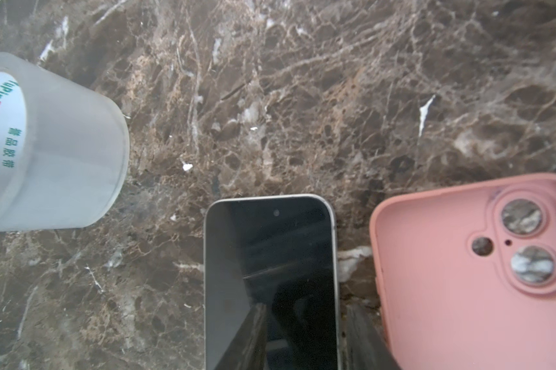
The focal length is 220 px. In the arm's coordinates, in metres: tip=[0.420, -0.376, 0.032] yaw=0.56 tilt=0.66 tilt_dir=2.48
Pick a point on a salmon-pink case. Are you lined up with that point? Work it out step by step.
Salmon-pink case: pixel (479, 327)
Where the gripper would land if lowered vertically: (309, 310)
Gap right in the image ≈ 0.070 m
Gap up in the image ≈ -0.001 m
Image right, in the arm's axes = (cos(yaw), sin(yaw)) = (cos(0.56), sin(0.56)) = (0.847, 0.531)
Image up, in the arm's axes = (-sin(yaw), cos(yaw)) = (-0.531, 0.847)
Move = gap right · image right + gap up · image up = 0.070 · (0.847, 0.531) + (-0.001) · (-0.531, 0.847) = (0.060, 0.036) m
New position = tip + move = (0.420, -0.376) + (0.060, 0.036) = (0.480, -0.340) m
Distance to move = √(0.060² + 0.036²) = 0.070 m
Lined up (within 0.02 m)? 0.070 ≥ 0.02, so no
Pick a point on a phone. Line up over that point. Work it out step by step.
Phone: pixel (270, 237)
Where the gripper would land if lowered vertically: (309, 310)
Gap right in the image ≈ -0.020 m
Gap up in the image ≈ 0.032 m
Image right, in the arm's axes = (cos(yaw), sin(yaw)) = (cos(0.56), sin(0.56)) = (0.847, 0.531)
Image up, in the arm's axes = (-sin(yaw), cos(yaw)) = (-0.531, 0.847)
Move = gap right · image right + gap up · image up = -0.020 · (0.847, 0.531) + 0.032 · (-0.531, 0.847) = (-0.034, 0.016) m
New position = tip + move = (0.420, -0.376) + (-0.034, 0.016) = (0.386, -0.360) m
Distance to move = √((-0.034)² + 0.016²) = 0.038 m
Lined up to begin with (within 0.02 m)? 0.038 ≥ 0.02, so no
